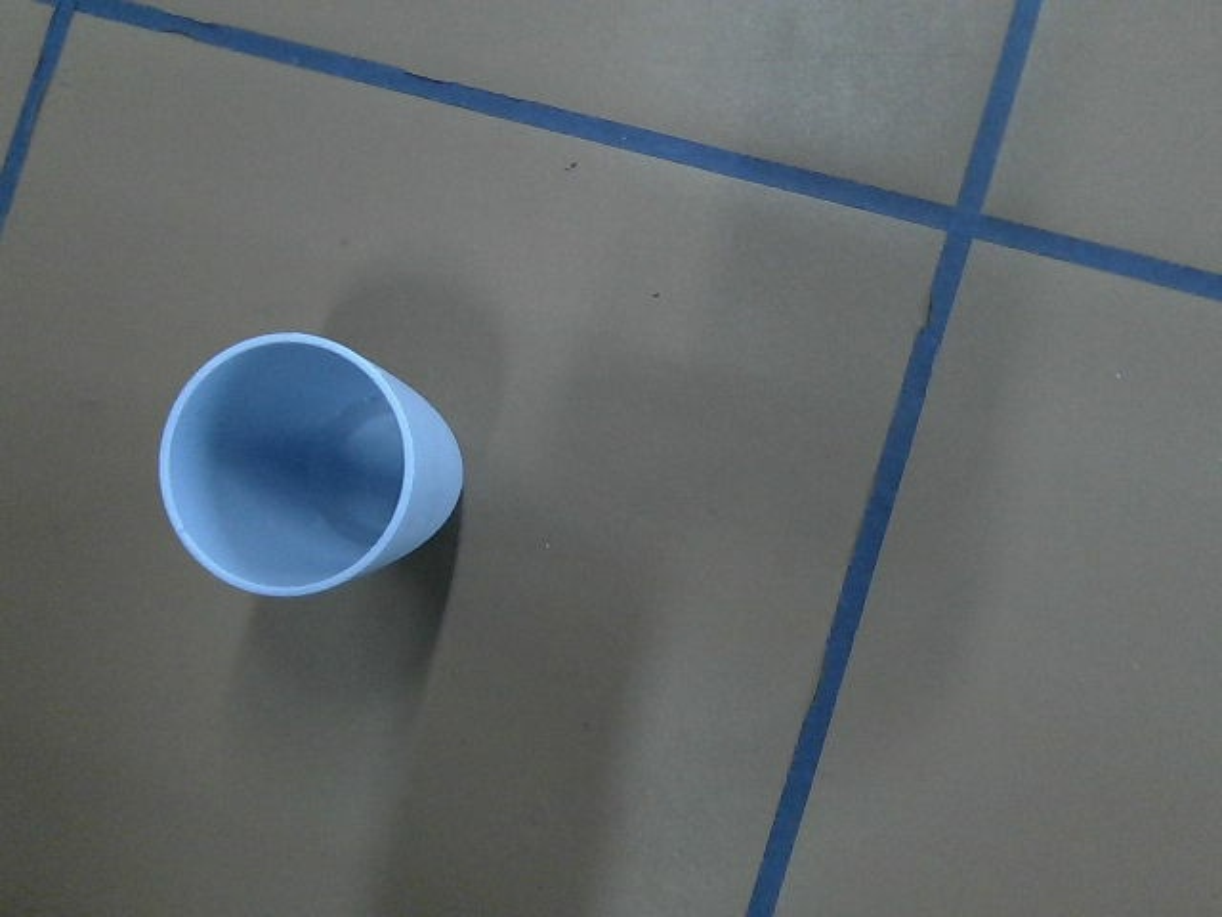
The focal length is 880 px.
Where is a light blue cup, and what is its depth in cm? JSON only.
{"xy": [312, 469], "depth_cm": 34.9}
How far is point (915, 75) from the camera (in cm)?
35.1
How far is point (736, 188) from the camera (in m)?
0.355
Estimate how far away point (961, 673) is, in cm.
33.8
